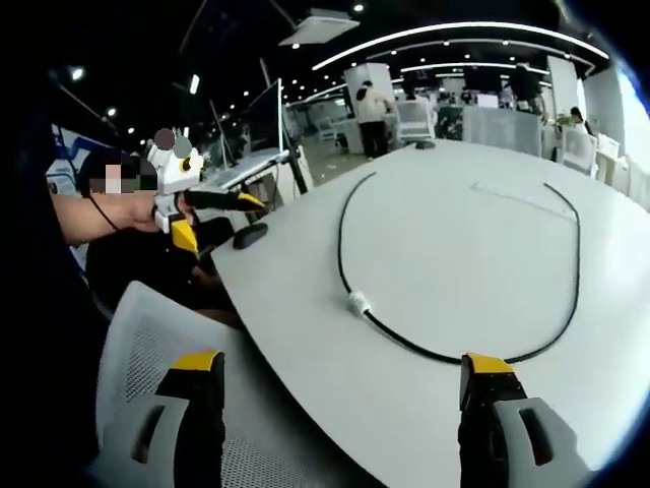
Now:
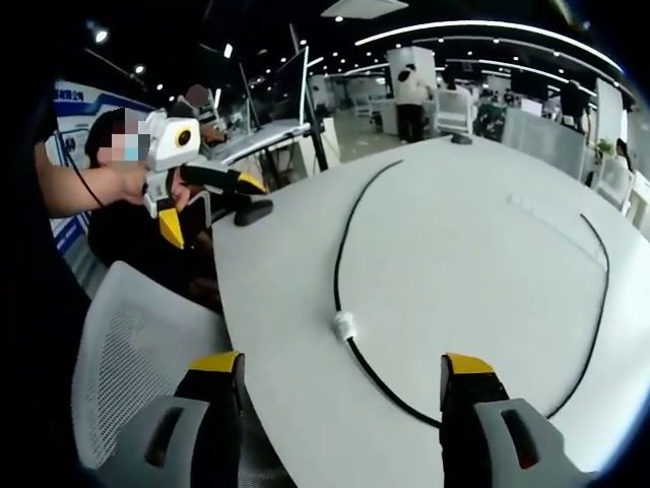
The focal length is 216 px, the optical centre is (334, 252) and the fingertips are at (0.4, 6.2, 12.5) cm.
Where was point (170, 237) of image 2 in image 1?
[184, 244]
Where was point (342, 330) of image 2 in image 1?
[357, 306]
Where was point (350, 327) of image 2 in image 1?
[364, 302]
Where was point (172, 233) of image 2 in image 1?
[187, 240]
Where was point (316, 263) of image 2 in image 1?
[319, 264]
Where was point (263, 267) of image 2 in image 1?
[272, 277]
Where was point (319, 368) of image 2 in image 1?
[345, 341]
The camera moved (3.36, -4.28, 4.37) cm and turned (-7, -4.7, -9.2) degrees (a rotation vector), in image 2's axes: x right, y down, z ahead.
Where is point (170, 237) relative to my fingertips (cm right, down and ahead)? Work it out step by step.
In image 1: (184, 244)
Lens distortion: too large to triangulate
Depth by eye ≈ 18.1 cm
Right of the camera ≈ -17.7 cm
Down from the camera ≈ -1.7 cm
Offset = (right, down, depth) − fingertips = (-17.7, -1.7, 18.1) − (0.4, 6.2, 12.5) = (-18.1, -7.9, 5.6) cm
Between the fingers? no
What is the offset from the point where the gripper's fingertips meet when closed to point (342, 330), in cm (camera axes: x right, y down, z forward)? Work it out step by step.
In image 1: (357, 306)
Lens distortion: small
With the camera's turn undone = (357, 306) rotated by (7, 4.7, 9.2) degrees = (368, 283)
Parallax in y = 283 − 330 = -47 px
Pixels from centre = 283 − 252 = 31 px
Depth = (focal length × move down − pixels from centre × move ahead) / parallax = (216 × (-4.28) − 31 × 4.37) / (-47) = (-924.48 − 135.47) / (-47) = -1059.95 / (-47) = 22.6 cm
Right of the camera ≈ 0.8 cm
Down from the camera ≈ 8.5 cm
Offset = (right, down, depth) − fingertips = (0.8, 8.5, 22.6) − (0.4, 6.2, 12.5) = (0.4, 2.3, 10.1) cm
Between the fingers? no
